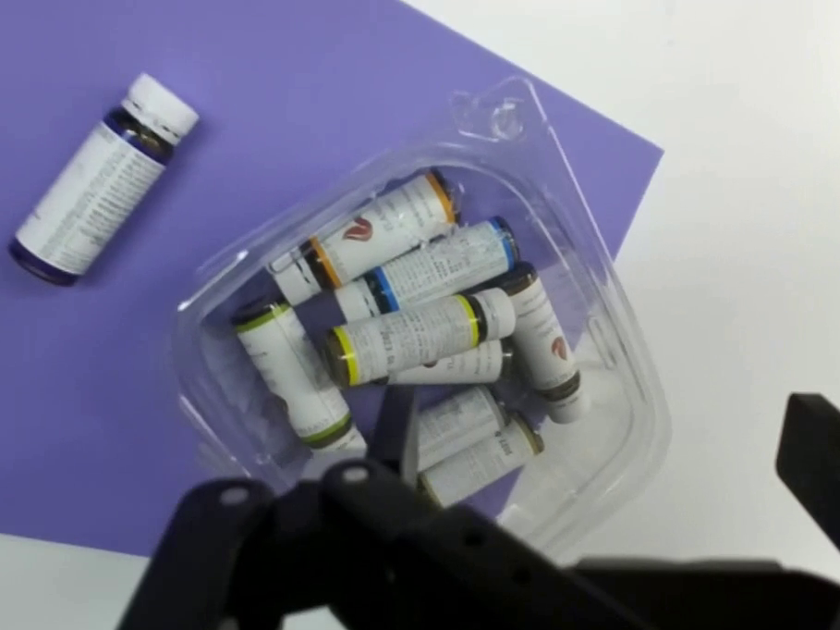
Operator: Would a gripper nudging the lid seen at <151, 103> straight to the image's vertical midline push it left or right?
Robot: Right.
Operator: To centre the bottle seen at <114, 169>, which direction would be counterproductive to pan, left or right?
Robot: Right.
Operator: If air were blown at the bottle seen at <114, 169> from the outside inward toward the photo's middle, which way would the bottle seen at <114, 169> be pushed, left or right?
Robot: Right.
